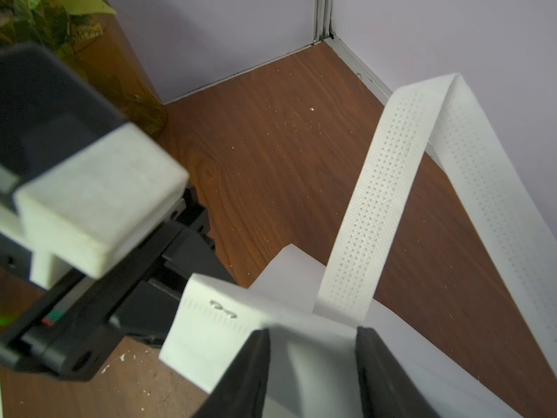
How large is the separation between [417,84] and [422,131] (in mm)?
20

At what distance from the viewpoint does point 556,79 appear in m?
0.240

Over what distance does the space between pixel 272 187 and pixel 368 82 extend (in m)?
0.321

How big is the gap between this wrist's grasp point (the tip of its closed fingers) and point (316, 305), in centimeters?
2.0

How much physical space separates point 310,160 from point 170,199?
390mm

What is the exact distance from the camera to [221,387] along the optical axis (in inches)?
2.52

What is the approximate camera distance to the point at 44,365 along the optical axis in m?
0.103

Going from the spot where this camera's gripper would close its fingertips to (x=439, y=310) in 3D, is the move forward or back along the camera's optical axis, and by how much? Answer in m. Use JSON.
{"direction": "forward", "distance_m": 0.228}

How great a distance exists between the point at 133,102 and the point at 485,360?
2.124 ft

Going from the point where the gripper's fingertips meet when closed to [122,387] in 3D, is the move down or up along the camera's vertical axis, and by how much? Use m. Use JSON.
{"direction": "down", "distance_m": 0.160}

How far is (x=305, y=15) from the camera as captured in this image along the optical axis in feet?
1.779

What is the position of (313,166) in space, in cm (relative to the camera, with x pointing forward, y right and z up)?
(43.5, 6.8, 7.4)

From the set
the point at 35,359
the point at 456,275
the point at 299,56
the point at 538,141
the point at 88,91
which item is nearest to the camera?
the point at 88,91

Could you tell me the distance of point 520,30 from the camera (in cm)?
25.5

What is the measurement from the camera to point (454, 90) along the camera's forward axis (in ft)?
0.331

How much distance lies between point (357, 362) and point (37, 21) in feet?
1.391

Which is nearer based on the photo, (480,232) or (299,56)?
(480,232)

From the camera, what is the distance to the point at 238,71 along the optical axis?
0.574 metres

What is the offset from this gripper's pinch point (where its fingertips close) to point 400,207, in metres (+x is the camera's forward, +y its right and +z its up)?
(0.011, 0.043, 0.052)

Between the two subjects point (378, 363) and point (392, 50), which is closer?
point (378, 363)

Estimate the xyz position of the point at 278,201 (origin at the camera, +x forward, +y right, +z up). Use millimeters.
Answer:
(408, 3, 12)

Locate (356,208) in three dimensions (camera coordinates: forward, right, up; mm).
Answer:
(110, 38, 0)

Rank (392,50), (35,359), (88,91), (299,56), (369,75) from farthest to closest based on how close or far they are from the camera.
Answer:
(299,56) → (369,75) → (392,50) → (35,359) → (88,91)

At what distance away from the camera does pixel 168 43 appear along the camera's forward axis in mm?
475

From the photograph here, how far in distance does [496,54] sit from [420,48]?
0.396 feet

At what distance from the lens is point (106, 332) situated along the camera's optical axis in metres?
0.114

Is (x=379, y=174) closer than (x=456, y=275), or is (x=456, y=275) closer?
(x=379, y=174)
